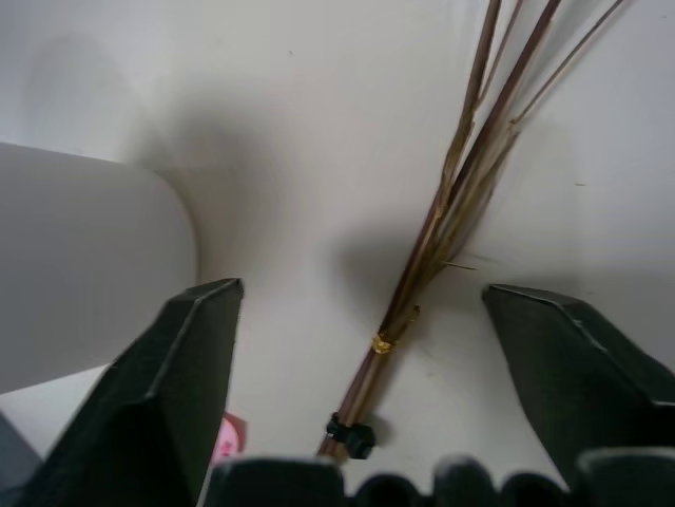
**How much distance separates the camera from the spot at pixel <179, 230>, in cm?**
13.5

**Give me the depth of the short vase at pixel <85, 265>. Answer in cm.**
10.8

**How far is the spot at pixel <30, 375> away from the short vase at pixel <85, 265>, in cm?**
3.1

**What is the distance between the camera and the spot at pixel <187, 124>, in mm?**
147

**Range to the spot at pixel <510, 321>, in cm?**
8.6

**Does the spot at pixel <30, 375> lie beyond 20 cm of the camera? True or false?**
False.

